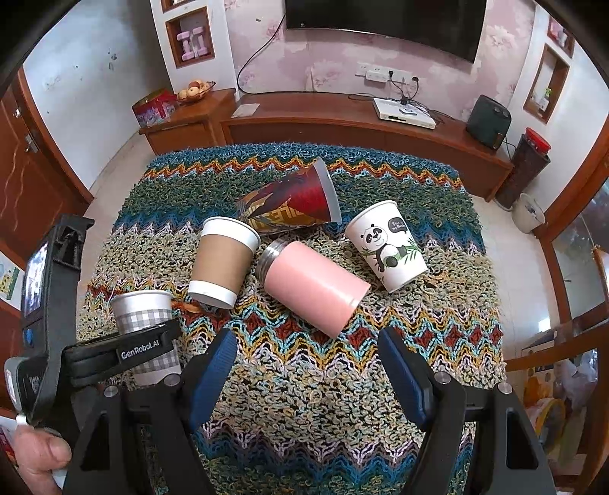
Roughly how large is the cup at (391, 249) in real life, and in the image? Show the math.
Physical span ≈ 8.7 cm
Endpoints: (364, 209), (411, 280)
Span in pixels = √((411 − 364)² + (280 − 209)²) = 85 px
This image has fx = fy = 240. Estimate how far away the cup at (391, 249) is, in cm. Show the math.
Distance from the camera = focal length × physical span / span in pixels = 240 × 8.7 / 85 = 24.6 cm
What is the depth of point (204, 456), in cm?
18.0
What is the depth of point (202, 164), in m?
0.386
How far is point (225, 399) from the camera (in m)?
0.212
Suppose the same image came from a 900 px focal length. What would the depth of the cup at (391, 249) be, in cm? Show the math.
Distance from the camera = focal length × physical span / span in pixels = 900 × 8.7 / 85 = 92.1 cm
